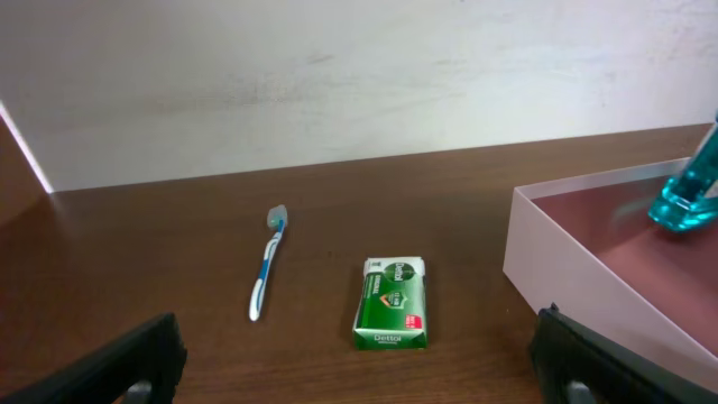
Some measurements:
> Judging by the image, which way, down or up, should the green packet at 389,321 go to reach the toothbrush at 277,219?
Up.
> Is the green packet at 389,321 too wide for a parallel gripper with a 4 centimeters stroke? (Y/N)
Y.
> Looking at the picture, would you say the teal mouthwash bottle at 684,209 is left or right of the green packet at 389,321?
Right.
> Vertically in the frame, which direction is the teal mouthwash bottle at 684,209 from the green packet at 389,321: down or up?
Up.
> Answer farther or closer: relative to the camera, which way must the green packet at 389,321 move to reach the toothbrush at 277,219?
Farther.
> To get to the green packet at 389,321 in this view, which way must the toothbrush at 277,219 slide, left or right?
Right.
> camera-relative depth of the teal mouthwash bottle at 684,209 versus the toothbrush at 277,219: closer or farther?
Closer.
